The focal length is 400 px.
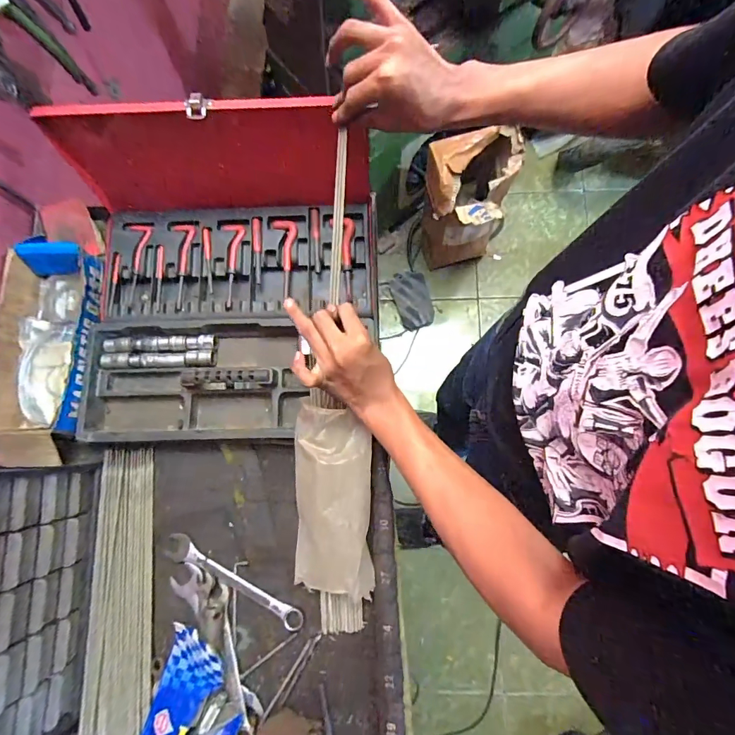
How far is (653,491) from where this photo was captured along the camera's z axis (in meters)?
0.193

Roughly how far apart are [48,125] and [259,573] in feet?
1.917

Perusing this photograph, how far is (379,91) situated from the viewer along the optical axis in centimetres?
36.6

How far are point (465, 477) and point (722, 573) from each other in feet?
0.727

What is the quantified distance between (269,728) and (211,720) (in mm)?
65

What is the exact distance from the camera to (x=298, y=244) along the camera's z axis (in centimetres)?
57.6

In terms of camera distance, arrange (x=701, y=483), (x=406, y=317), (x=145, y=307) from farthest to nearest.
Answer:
(x=406, y=317)
(x=145, y=307)
(x=701, y=483)

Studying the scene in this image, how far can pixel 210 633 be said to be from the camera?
18.12 inches

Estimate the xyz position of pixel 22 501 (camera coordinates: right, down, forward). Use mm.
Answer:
(-357, 138, 417)

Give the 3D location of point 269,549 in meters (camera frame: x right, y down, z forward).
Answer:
(-0.128, 0.235, 0.517)

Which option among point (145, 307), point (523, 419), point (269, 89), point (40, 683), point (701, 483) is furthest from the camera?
point (269, 89)

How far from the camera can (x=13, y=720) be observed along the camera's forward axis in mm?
391

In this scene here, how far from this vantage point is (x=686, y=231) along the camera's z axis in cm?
21.5

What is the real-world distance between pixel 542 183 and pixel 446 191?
0.638 m

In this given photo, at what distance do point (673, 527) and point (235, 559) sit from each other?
484mm

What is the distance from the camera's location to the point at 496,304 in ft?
4.374

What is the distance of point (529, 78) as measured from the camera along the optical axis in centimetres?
36.4

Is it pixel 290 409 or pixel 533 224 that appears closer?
pixel 290 409

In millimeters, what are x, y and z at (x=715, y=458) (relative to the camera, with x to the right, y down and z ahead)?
(147, 38, 167)

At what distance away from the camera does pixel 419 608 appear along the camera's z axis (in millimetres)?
1189

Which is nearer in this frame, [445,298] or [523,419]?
[523,419]

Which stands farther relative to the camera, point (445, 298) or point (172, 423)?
point (445, 298)

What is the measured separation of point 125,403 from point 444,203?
2.693 ft
